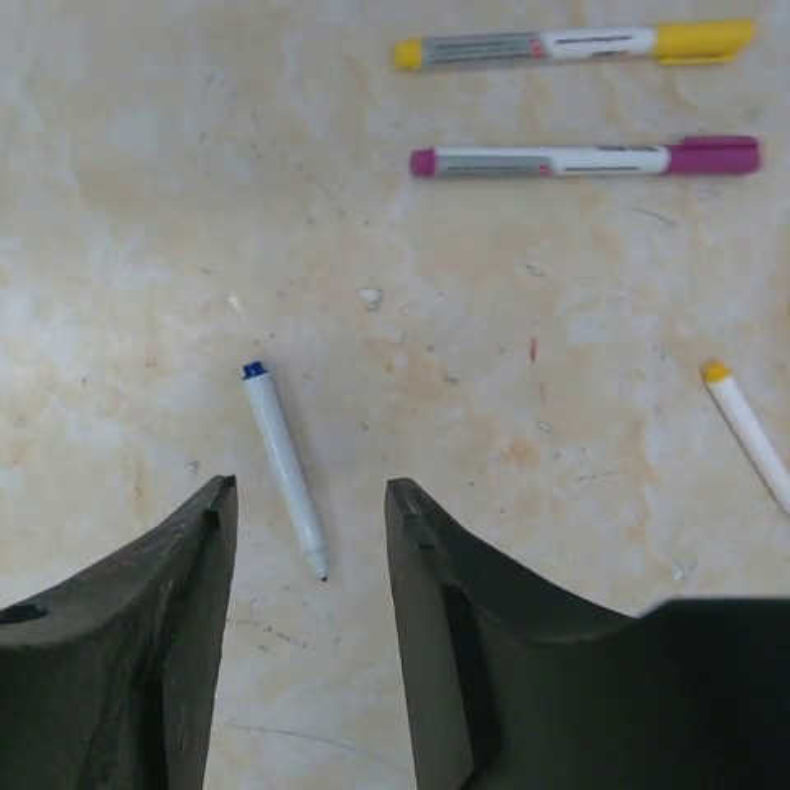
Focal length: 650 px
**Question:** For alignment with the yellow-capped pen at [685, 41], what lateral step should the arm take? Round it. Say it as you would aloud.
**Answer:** fourteen centimetres to the right

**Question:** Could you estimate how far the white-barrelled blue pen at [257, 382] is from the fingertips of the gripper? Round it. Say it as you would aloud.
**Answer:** nine centimetres

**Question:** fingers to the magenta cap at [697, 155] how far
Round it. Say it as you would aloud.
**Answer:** twenty-one centimetres

